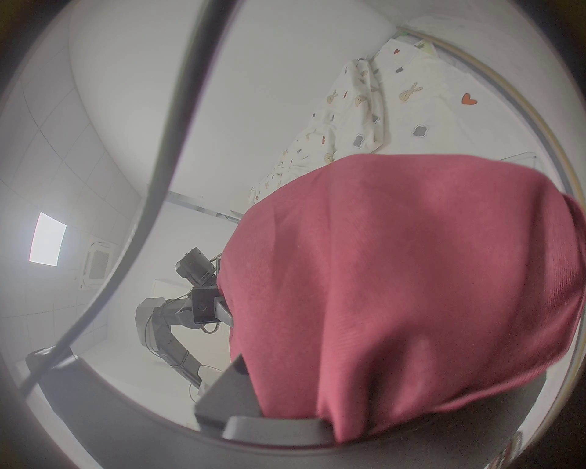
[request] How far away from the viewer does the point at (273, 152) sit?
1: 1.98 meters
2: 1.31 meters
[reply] 2
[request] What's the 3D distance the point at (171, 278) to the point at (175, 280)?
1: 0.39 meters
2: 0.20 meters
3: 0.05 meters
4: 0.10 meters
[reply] 4
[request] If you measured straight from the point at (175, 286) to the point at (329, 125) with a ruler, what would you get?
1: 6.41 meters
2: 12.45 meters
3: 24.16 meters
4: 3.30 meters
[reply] 4
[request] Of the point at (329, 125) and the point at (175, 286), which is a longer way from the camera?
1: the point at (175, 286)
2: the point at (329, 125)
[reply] 1
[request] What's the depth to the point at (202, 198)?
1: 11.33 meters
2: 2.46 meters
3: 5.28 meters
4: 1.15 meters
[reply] 2
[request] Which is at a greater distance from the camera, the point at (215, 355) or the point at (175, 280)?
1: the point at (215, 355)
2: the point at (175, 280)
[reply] 2
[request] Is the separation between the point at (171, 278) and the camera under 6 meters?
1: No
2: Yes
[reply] 2
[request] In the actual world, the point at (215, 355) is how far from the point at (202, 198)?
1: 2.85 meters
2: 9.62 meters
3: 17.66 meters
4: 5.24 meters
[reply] 1
